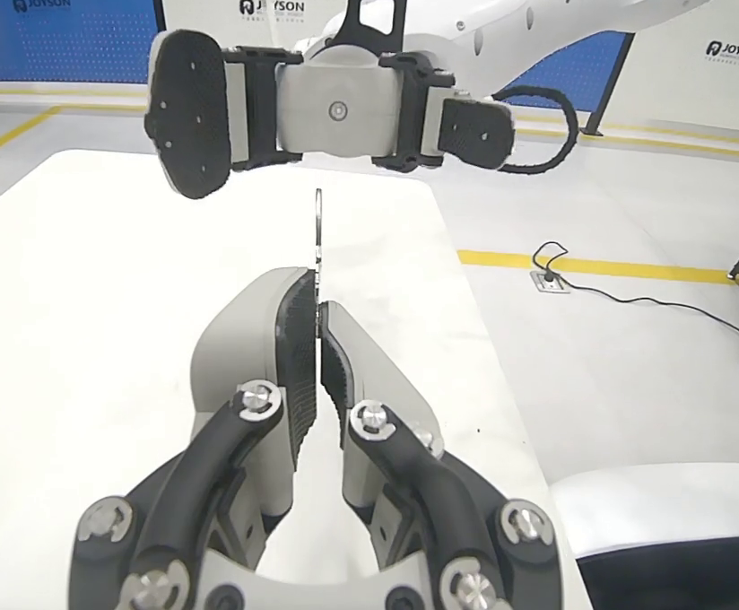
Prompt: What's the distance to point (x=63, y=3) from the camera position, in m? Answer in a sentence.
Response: From the viewpoint of this photo, point (x=63, y=3) is 2.51 m away.

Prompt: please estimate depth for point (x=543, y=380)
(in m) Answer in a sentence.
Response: The camera is separated from point (x=543, y=380) by 1.34 m.

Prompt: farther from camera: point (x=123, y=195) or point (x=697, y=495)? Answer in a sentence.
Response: Looking at point (x=123, y=195) and point (x=697, y=495), the one further back is point (x=697, y=495).

